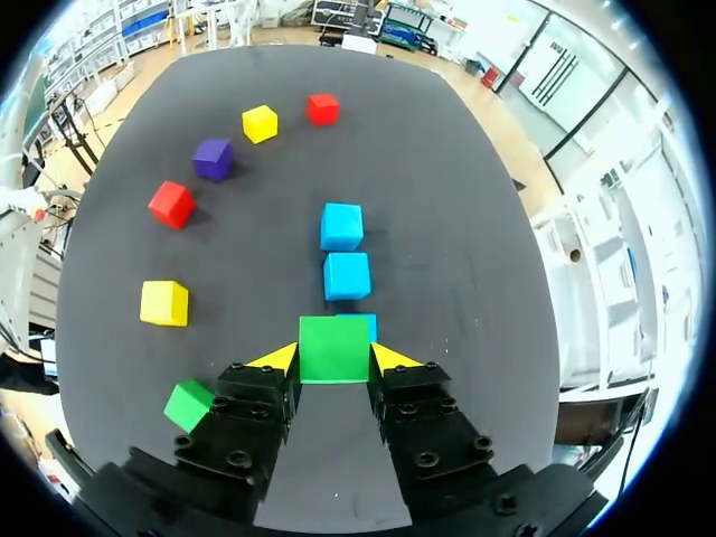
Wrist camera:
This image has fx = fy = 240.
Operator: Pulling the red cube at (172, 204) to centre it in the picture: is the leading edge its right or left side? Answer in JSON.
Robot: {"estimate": "right"}
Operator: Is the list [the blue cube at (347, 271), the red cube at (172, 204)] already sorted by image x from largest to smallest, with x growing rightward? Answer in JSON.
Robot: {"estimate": "yes"}
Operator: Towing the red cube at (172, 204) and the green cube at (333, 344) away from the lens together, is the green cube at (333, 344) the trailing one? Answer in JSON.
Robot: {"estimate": "yes"}
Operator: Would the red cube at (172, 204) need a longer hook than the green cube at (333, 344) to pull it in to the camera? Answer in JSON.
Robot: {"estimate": "yes"}
